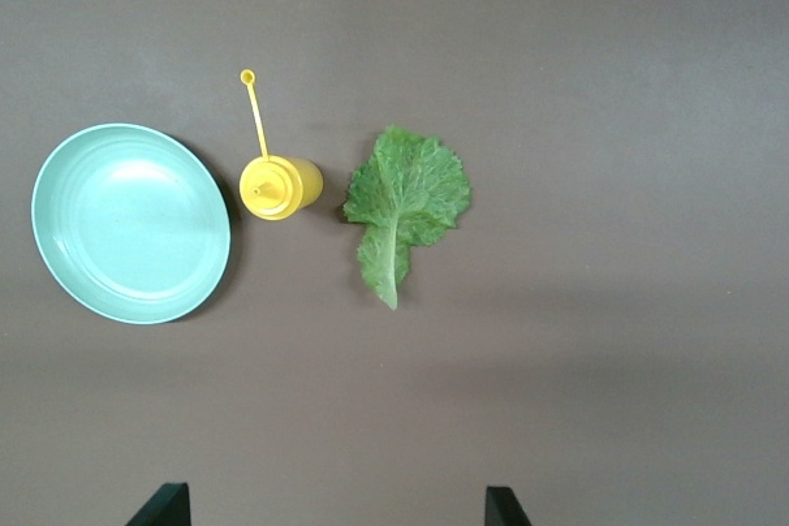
If you cropped inward from the left edge of this photo, which would be cut off first, the yellow squeeze bottle at [277, 185] or the green lettuce leaf?
The yellow squeeze bottle.
In an unmirrored copy of the camera image, which side of the yellow squeeze bottle at [277, 185] would the green lettuce leaf appear on: left or right?
Right.
